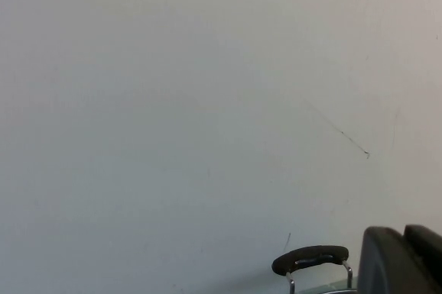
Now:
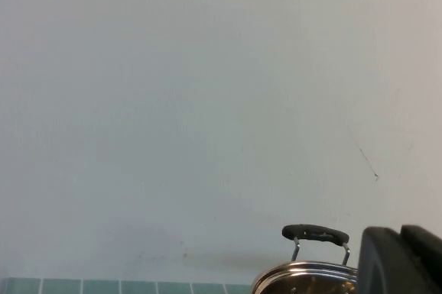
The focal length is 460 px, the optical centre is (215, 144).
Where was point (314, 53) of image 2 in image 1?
[261, 52]
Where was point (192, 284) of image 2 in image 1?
out of view
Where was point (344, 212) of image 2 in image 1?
[341, 205]
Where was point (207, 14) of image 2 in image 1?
[123, 49]
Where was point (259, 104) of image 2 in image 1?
[215, 125]
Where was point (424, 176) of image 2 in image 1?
[421, 142]
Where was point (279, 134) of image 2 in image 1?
[247, 149]
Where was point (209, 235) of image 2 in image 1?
[202, 270]
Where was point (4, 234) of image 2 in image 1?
out of view
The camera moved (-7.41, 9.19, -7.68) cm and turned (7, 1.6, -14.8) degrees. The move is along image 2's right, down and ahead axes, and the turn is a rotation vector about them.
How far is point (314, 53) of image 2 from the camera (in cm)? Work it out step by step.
In image 1: (261, 52)
Lens distortion: small
Corrected for the turn = (261, 52) rotated by (-7, -1.6, 14.8) degrees = (262, 122)
Disparity in y = 122 - 53 = 69 px
Pixels from centre = 122 - 144 = -22 px
Depth = (focal length × move down - pixels from centre × move ahead) / disparity = (460 × 9.19 - (-22) × (-7.68)) / 69 = (4227.4 - 168.96) / 69 = 4058.44 / 69 = 58.8 cm
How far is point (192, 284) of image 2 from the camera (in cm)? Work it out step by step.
In image 1: out of view, so can't triangulate
Depth ≈ 66.1 cm
